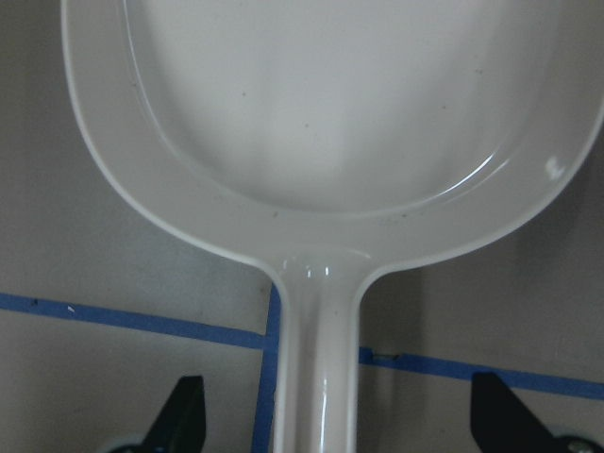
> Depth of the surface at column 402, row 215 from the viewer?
22.0cm
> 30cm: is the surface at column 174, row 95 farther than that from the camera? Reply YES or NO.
NO
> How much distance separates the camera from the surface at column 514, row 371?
23.4cm
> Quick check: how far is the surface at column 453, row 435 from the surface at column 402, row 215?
12.8cm
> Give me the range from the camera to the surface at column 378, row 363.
24.0cm
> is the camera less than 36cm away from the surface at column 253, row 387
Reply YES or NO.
YES
